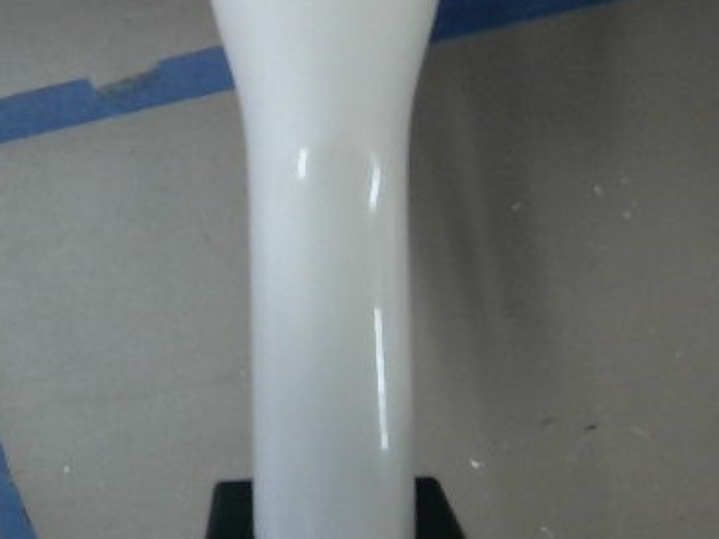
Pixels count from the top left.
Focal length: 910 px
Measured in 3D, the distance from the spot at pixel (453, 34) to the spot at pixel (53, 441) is 0.14 meters.
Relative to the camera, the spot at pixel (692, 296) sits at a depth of 0.23 meters.
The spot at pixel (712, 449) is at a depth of 0.24 meters.
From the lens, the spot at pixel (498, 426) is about 0.24 meters away.
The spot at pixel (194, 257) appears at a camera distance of 0.21 meters.
